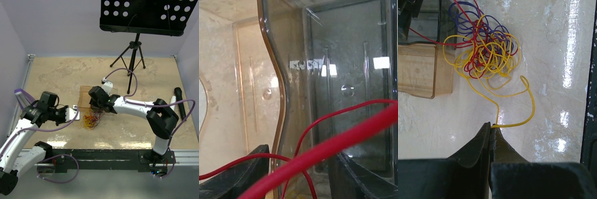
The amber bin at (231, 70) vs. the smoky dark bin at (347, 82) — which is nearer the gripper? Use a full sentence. Relative to the fingertips, the closer of the amber bin at (231, 70) and the smoky dark bin at (347, 82) is the smoky dark bin.
